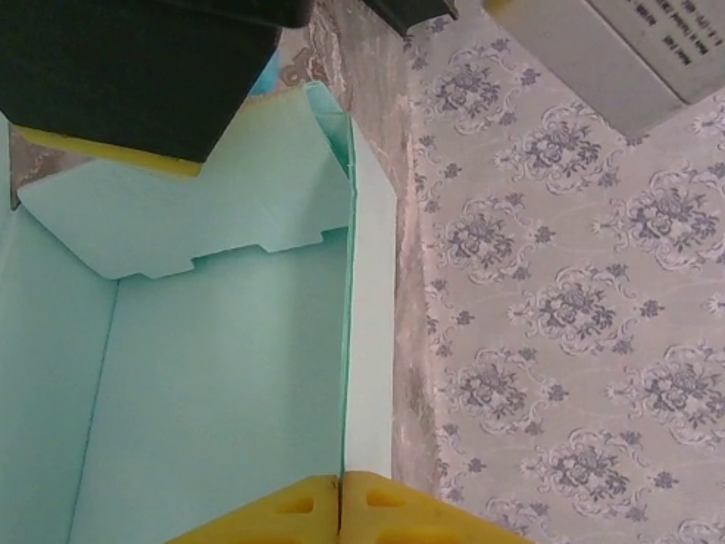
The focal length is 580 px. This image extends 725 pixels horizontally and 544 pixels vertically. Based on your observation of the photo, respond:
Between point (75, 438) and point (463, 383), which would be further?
point (463, 383)

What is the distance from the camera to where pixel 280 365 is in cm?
15.3

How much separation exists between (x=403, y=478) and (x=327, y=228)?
10.46 inches

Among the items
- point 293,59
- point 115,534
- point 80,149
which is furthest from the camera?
point 293,59

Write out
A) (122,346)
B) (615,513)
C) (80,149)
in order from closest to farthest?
(80,149) < (122,346) < (615,513)

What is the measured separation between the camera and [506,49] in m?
0.435

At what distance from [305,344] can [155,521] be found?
0.064m

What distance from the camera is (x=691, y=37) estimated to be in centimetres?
7.6

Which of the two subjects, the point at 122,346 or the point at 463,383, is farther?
the point at 463,383

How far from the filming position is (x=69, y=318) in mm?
170

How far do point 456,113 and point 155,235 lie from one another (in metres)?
0.341

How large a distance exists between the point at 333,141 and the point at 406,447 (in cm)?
29.2

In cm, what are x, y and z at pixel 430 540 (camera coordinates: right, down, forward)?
(0.8, 3.3, 7.1)

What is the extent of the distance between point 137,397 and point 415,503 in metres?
0.119

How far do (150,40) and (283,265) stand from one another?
89mm

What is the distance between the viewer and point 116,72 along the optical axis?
3.39 inches

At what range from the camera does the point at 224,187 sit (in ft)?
0.459

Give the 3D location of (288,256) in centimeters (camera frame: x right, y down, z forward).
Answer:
(-2.1, -0.4, 16.2)

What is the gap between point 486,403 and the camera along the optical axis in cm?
44.6

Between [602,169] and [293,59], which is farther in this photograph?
[602,169]

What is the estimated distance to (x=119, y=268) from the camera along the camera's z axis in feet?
0.575

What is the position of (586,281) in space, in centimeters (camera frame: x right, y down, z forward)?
(15.7, 0.7, 41.3)

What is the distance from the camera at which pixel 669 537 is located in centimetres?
39.0
